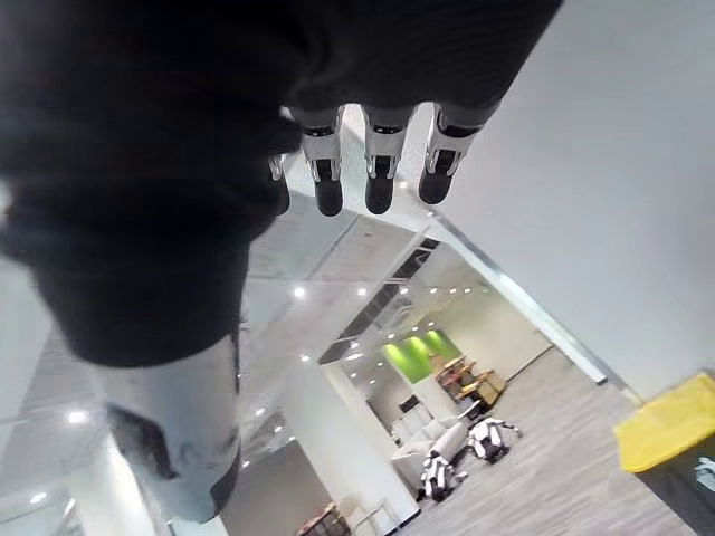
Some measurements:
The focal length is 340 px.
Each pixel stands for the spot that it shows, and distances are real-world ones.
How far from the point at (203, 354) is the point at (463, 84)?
75 millimeters
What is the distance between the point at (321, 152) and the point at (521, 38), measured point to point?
119 millimeters
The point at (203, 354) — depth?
63 millimeters
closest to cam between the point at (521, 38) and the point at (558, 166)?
the point at (521, 38)
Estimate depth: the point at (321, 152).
170 millimeters
